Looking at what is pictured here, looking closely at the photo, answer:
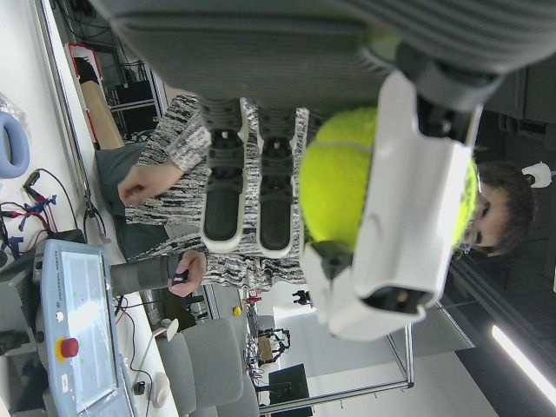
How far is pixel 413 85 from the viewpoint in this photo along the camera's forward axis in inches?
2.90

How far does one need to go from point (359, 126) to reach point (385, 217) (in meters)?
0.04

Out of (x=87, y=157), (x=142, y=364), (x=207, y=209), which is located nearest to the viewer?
(x=207, y=209)

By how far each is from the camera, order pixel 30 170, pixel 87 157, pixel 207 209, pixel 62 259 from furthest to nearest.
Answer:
pixel 87 157
pixel 30 170
pixel 62 259
pixel 207 209

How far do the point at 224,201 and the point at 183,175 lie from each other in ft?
2.95

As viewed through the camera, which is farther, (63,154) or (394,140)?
(63,154)

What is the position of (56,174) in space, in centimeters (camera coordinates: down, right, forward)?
(-7.6, -51.9, 93.2)

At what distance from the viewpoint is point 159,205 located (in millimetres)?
1074

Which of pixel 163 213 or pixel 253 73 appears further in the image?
pixel 163 213

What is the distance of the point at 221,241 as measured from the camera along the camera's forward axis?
18.6 cm

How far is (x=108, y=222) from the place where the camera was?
119.8 cm

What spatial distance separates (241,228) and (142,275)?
840 mm

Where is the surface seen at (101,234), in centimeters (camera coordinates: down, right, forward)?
(7.6, -49.6, 111.7)

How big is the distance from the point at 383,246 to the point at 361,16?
0.04 m

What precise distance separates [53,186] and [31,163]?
8.5 centimetres

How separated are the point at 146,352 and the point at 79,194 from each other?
0.57 metres

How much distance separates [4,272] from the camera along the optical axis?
0.63m

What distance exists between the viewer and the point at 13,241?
28.90 inches

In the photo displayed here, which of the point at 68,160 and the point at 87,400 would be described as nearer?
the point at 87,400

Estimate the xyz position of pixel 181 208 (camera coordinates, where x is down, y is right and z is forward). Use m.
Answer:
(0.006, -0.264, 1.080)

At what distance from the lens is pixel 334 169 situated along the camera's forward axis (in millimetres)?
105

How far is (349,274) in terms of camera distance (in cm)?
8.8

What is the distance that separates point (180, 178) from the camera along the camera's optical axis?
1.05 metres
